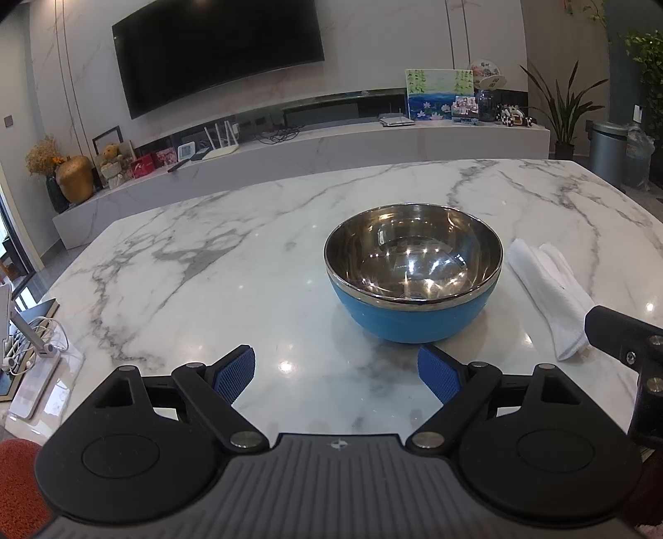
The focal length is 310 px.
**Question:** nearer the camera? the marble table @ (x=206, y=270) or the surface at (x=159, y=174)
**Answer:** Looks like the marble table @ (x=206, y=270).

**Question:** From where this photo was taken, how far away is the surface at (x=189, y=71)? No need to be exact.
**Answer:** The surface at (x=189, y=71) sits about 126cm away.

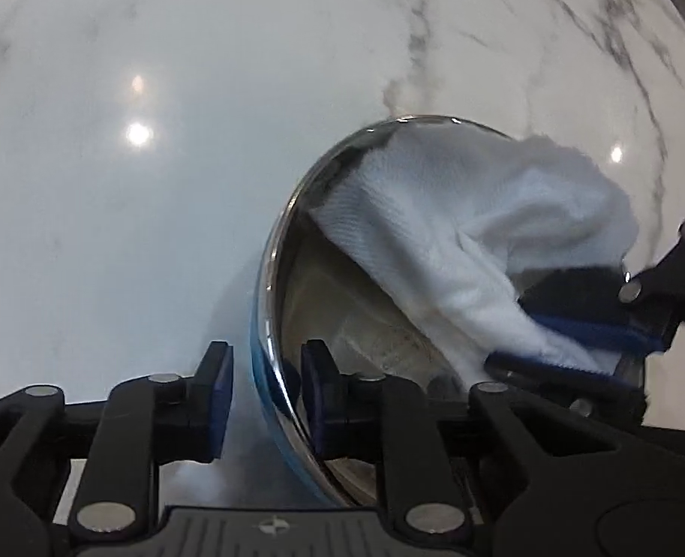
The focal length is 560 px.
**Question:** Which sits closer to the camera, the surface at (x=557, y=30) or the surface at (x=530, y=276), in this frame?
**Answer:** Closer: the surface at (x=530, y=276)

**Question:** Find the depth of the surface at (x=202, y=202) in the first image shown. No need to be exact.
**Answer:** Around 57cm.

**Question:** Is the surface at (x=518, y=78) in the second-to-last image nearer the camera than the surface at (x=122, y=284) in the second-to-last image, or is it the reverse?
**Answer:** The surface at (x=122, y=284) in the second-to-last image is closest.

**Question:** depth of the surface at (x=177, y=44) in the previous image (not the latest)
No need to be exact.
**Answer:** About 116cm from the camera.

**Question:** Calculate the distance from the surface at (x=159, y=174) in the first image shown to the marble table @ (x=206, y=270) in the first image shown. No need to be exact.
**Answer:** Approximately 151cm.

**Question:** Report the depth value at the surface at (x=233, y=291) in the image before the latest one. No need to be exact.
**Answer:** About 32cm.

